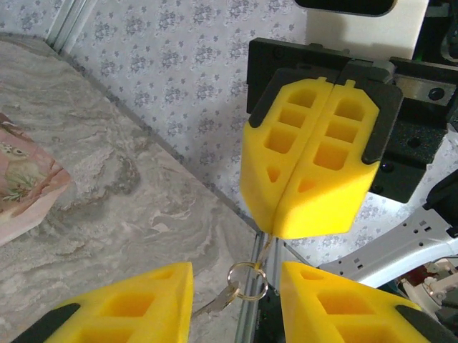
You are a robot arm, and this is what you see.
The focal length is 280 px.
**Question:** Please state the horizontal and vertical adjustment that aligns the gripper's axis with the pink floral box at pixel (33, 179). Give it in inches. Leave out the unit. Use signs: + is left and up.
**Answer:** [8.5, -2.5]

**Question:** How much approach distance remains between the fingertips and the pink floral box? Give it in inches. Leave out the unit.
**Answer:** 7.6

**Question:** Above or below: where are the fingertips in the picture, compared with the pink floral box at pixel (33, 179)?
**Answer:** below

